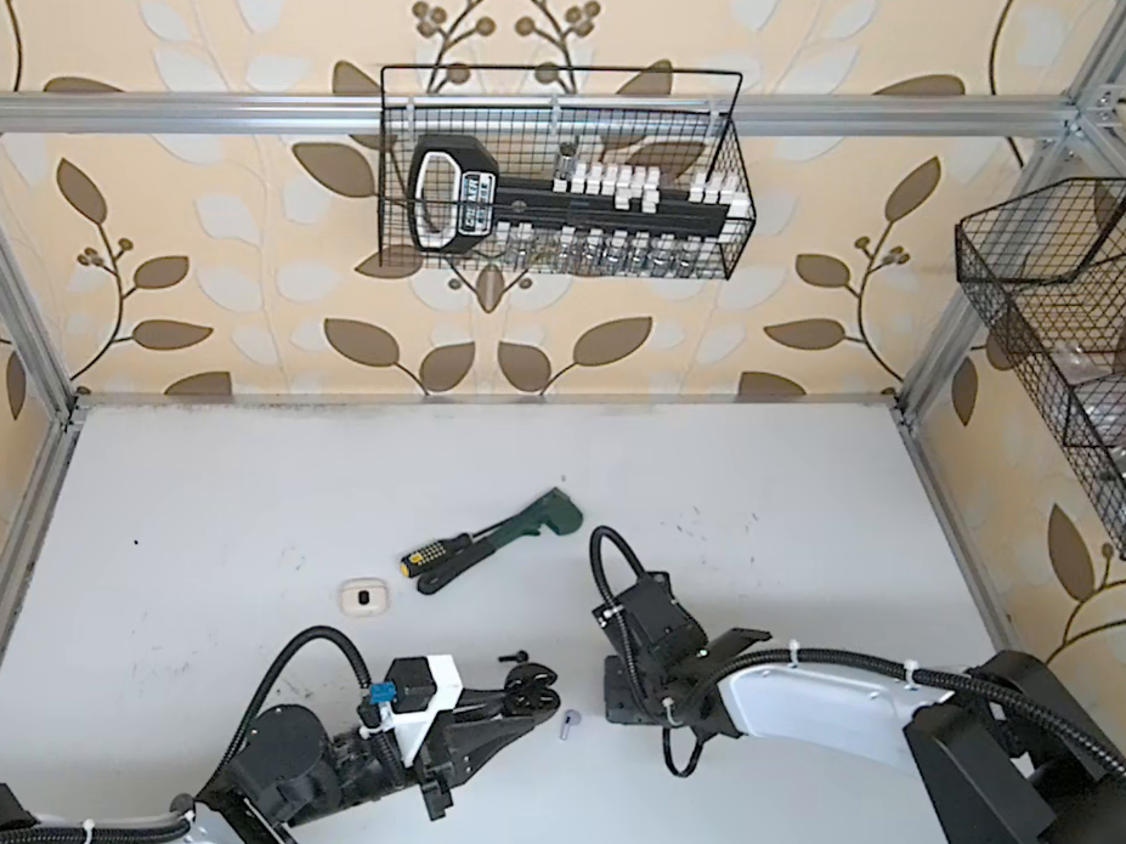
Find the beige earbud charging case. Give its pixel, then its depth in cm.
(357, 598), 100.4 cm
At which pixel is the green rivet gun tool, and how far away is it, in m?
(435, 564), 1.041 m
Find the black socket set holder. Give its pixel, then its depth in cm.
(459, 198), 84.9 cm
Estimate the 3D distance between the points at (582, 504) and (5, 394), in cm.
74.7
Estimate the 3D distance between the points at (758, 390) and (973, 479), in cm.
29.1
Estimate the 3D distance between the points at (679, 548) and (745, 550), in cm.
7.9
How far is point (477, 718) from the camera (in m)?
0.733
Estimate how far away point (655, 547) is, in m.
1.087
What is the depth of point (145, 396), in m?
1.258
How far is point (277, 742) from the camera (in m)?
0.622
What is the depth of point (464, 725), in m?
0.736
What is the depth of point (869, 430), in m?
1.201
